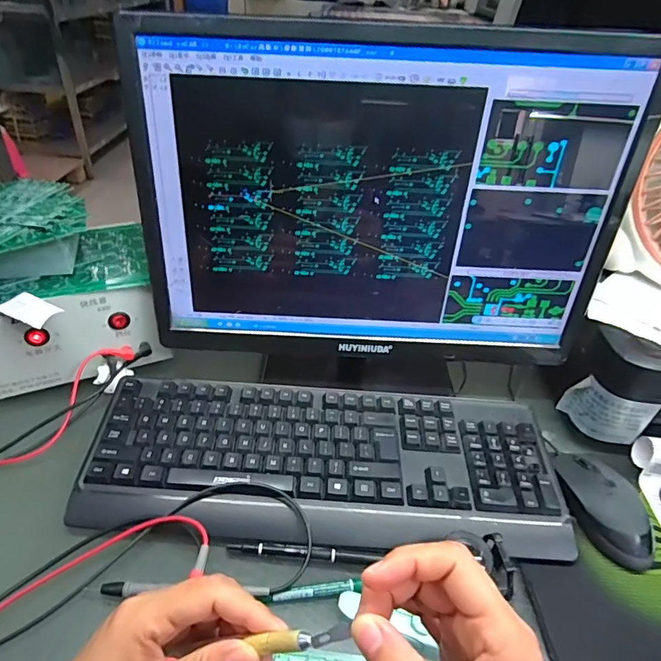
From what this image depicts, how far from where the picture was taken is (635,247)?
549mm

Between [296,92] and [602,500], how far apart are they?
79.4 cm

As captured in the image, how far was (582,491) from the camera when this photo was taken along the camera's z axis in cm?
43.5

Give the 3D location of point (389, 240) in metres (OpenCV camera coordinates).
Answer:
(0.056, -0.085, 0.456)

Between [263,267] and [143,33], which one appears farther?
[263,267]

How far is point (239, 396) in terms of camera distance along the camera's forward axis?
0.480m

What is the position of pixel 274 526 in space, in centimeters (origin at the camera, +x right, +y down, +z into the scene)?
(-4.9, 17.0, 39.5)

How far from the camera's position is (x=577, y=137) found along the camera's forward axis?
417mm

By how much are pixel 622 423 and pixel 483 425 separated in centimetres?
14.8

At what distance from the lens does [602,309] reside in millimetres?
503

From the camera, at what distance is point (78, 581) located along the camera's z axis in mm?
352

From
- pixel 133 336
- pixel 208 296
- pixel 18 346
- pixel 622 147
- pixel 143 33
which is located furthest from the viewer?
pixel 208 296

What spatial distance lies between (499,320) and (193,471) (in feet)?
1.121

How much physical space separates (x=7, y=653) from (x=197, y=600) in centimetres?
21.5

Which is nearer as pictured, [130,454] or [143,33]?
[143,33]

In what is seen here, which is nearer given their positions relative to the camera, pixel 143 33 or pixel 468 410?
pixel 143 33

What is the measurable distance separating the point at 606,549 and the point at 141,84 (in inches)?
21.99

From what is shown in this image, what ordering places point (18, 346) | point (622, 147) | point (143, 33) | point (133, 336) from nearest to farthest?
point (143, 33) < point (622, 147) < point (18, 346) < point (133, 336)

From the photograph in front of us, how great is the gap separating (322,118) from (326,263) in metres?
0.513

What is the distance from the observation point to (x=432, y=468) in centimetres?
43.9

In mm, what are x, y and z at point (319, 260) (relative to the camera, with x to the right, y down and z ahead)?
(-12, -68, 463)

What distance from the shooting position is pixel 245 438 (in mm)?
441

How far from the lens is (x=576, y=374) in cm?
52.0
